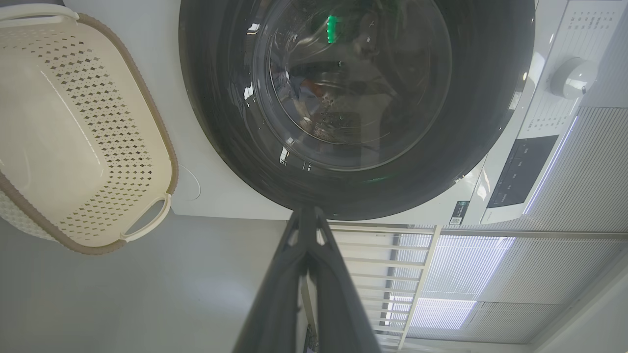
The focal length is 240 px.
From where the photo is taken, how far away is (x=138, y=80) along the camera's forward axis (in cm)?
36.4

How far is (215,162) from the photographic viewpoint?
1.564 feet

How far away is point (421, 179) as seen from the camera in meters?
0.394

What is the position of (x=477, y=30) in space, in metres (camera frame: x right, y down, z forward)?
(0.199, -0.175, 0.282)

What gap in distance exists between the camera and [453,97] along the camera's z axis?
0.344 metres

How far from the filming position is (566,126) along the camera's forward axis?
365mm

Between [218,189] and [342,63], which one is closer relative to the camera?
[342,63]

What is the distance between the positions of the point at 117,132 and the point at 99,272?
10.17 inches

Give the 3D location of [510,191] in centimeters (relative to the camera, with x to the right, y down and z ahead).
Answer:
(36.8, 3.7, 43.8)

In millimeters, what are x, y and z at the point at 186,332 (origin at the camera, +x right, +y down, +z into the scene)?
(-362, 453, 654)

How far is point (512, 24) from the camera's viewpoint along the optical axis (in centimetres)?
25.5

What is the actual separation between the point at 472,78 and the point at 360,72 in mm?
159

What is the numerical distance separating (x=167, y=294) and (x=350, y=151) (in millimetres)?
576

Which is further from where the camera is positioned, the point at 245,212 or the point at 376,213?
the point at 245,212

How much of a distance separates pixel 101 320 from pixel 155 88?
0.436 metres

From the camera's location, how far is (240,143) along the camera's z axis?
0.395m

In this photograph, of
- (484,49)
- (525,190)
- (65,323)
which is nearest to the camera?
(484,49)

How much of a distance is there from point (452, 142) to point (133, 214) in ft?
1.690

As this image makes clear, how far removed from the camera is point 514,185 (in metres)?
0.430

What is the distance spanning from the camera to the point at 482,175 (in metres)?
0.417

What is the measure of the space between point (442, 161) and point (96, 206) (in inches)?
22.76

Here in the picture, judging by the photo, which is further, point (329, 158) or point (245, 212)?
point (245, 212)

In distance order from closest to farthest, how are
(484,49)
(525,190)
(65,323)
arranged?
(484,49), (65,323), (525,190)
